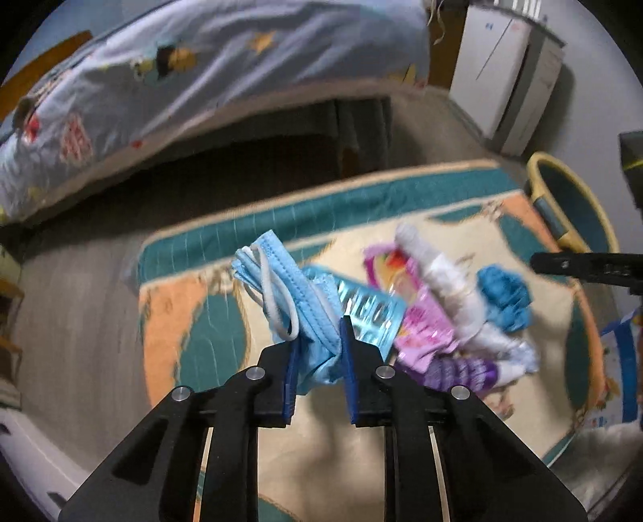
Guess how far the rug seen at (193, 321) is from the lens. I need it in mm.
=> 197 mm
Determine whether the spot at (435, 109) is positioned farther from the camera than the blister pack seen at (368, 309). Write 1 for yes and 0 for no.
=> 1
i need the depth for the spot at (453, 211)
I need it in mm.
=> 254 mm
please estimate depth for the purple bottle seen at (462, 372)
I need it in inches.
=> 5.8 in
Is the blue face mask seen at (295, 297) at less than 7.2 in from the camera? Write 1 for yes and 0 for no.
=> 1
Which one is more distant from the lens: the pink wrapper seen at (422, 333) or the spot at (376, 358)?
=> The pink wrapper seen at (422, 333)
